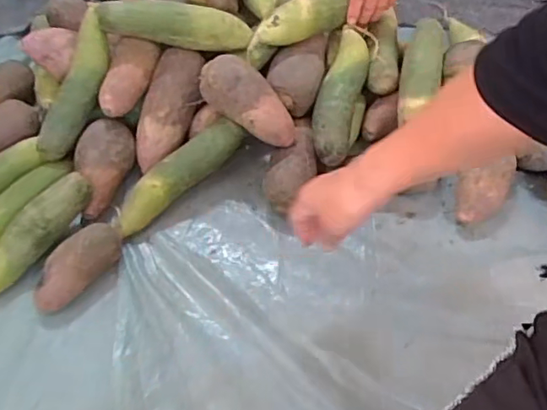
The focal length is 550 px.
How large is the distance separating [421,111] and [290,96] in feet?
1.124

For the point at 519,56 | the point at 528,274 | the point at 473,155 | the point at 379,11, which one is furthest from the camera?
the point at 379,11

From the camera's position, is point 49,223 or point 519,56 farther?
point 49,223

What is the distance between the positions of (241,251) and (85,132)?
0.274m

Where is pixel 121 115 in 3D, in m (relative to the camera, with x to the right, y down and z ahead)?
(-0.209, -0.123, 0.750)

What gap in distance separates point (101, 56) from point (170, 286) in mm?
334

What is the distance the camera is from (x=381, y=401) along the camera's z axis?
611 mm

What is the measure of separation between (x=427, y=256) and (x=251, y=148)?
0.997 feet

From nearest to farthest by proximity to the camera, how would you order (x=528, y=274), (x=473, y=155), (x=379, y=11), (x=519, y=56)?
(x=519, y=56)
(x=473, y=155)
(x=528, y=274)
(x=379, y=11)

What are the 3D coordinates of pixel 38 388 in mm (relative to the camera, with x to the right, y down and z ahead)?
(-265, 207, 616)

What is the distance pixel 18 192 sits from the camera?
71.9cm

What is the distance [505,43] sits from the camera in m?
0.367

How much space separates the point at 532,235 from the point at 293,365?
389 mm

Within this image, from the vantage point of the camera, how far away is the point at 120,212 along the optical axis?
0.753 metres

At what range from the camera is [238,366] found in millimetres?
634

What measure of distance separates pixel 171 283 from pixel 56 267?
0.140 meters

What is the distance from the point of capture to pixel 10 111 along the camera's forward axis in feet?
2.542

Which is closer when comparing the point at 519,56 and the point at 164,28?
the point at 519,56

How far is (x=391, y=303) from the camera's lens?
27.05 inches

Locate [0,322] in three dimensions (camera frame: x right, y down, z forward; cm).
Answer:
(-33.2, 14.3, 66.6)

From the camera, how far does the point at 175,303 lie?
2.244ft

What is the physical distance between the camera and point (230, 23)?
74.3cm

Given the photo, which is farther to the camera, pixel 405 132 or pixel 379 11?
pixel 379 11
